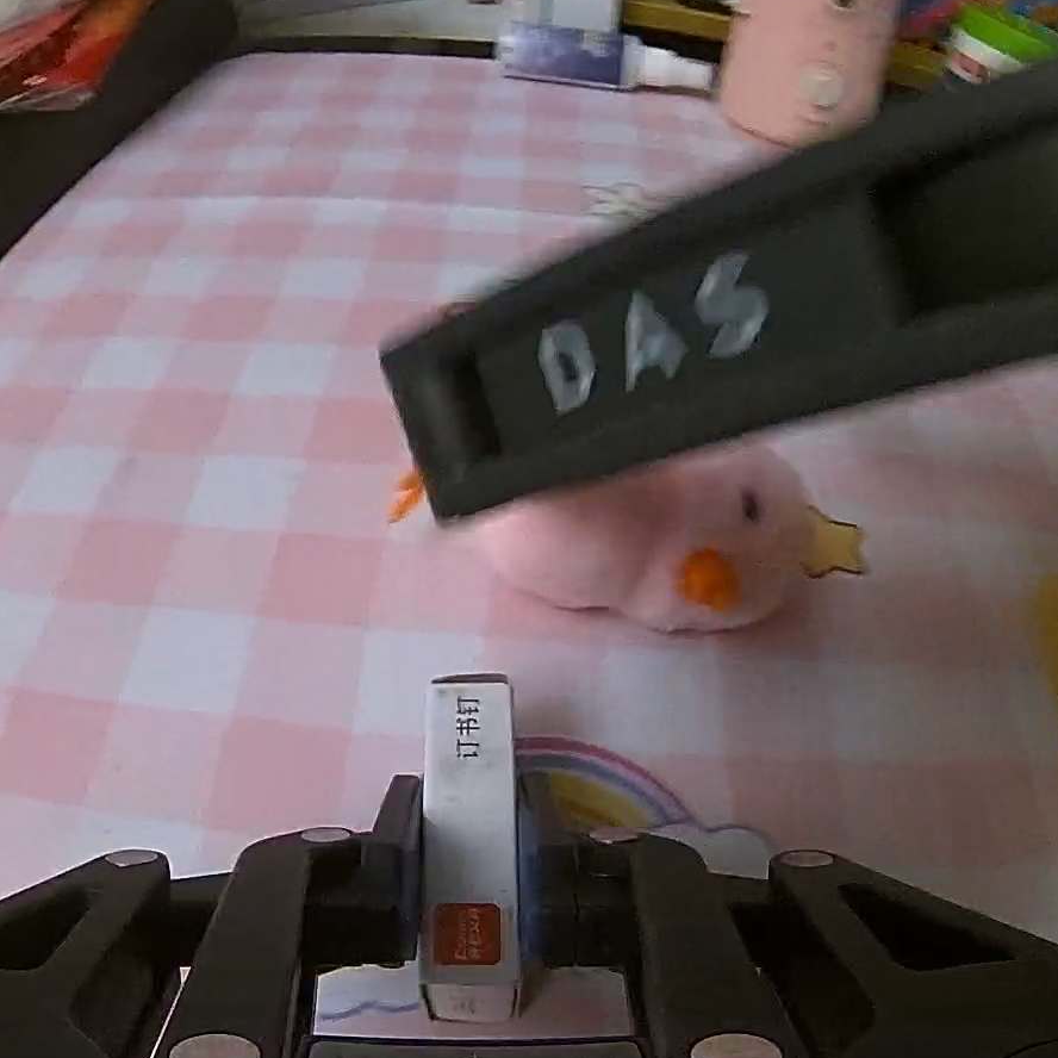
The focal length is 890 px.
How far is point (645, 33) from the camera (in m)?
0.480
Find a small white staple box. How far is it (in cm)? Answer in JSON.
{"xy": [472, 870], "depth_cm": 12.3}
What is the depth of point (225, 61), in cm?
47.4
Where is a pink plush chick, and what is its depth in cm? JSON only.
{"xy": [703, 541], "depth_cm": 18.1}
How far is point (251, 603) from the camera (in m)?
0.210
